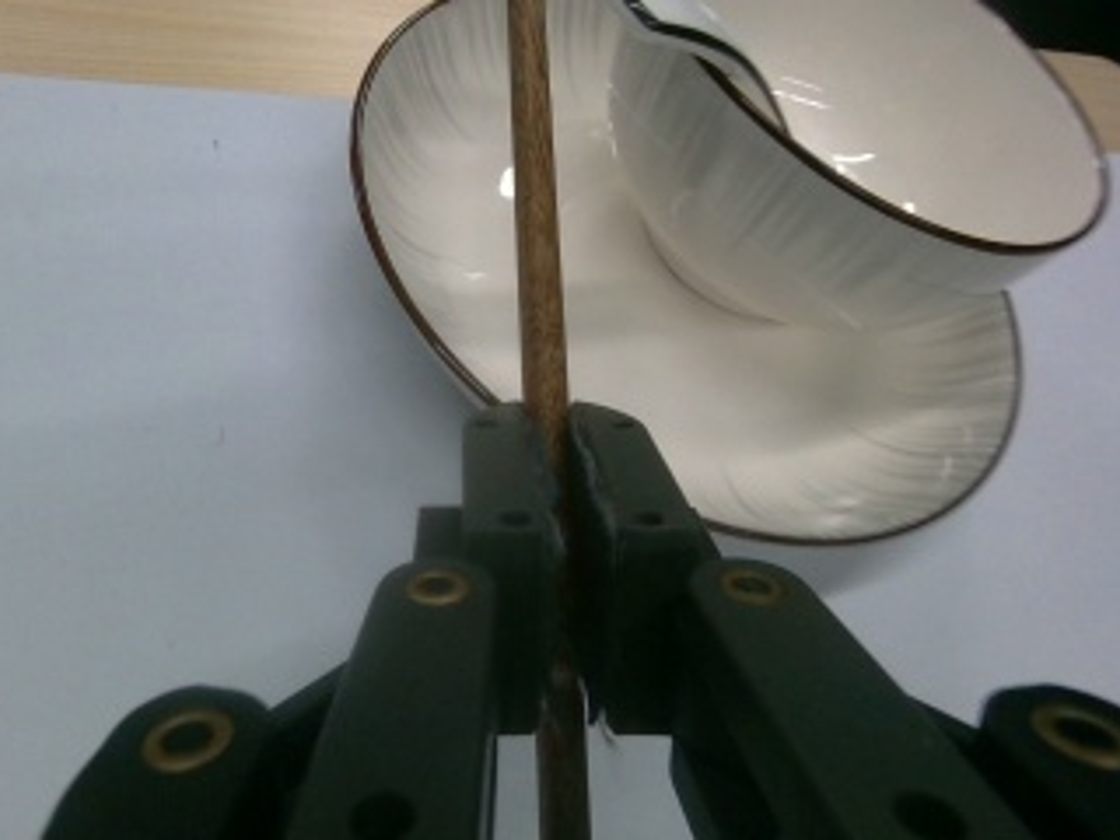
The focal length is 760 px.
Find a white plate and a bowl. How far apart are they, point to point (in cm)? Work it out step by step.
White plate: pixel (831, 432), depth ≈ 19.7 cm
Bowl: pixel (908, 124), depth ≈ 20.2 cm
Difference in the image plane ≈ 8.6 cm
Depth difference = 20.2 - 19.7 = 0.5 cm
Straight-line distance = sqrt(difference in the image plane^2 + depth difference^2) = sqrt(8.6^2 + 0.5^2) = 8.6 cm
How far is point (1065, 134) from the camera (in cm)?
18.1
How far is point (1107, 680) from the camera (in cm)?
19.3
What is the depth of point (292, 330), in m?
0.179
